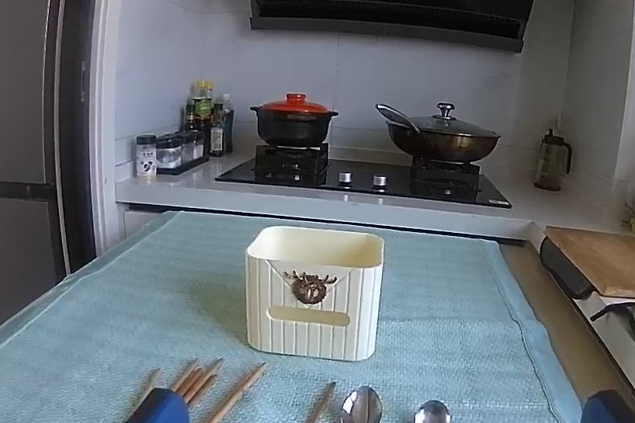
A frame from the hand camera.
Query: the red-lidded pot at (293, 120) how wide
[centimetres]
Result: 20.6
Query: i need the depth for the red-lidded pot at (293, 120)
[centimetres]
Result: 125.1
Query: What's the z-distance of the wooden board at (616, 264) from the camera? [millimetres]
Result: 763
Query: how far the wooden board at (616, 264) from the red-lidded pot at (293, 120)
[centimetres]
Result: 89.7
